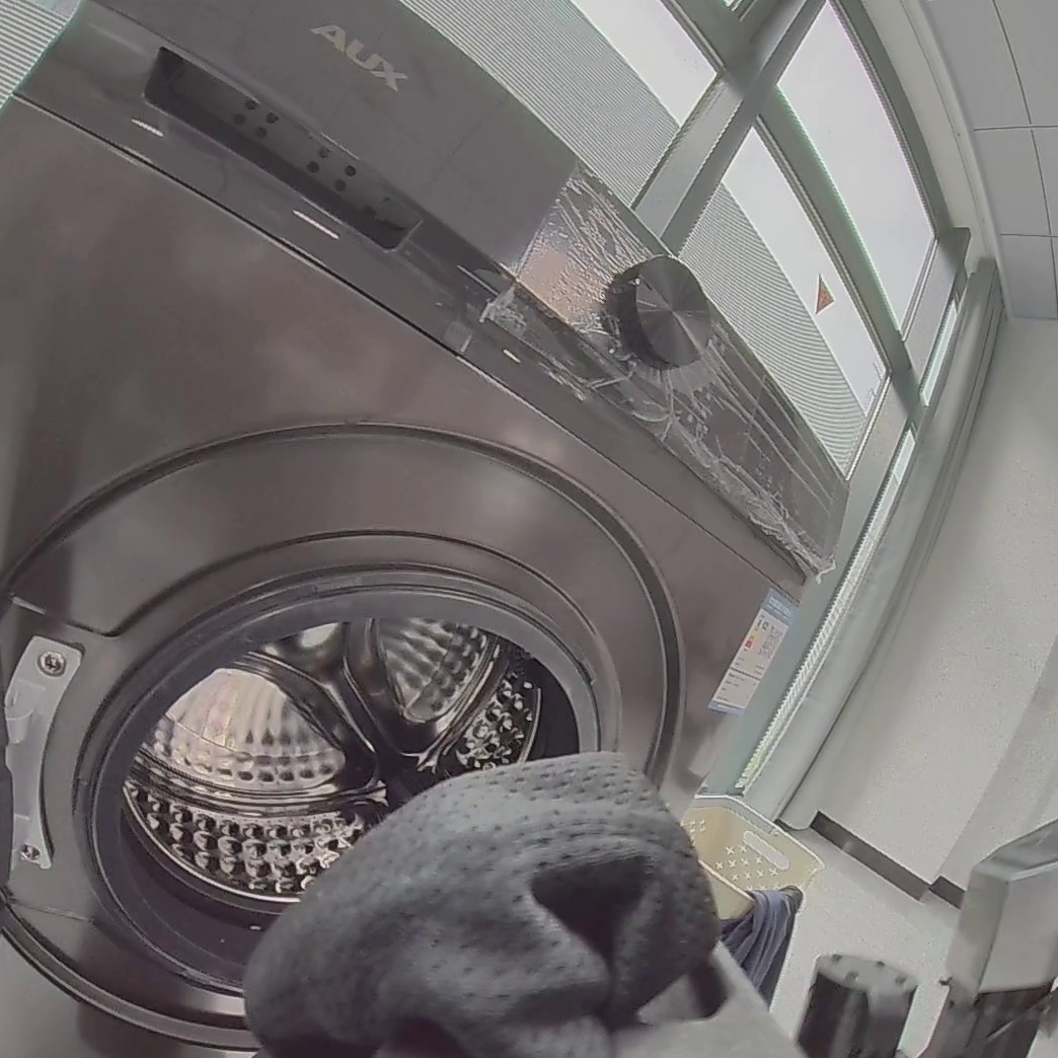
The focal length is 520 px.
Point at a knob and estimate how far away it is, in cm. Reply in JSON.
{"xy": [656, 308], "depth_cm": 24.9}
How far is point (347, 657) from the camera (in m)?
0.52
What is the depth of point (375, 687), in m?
0.56
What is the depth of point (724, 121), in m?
1.03
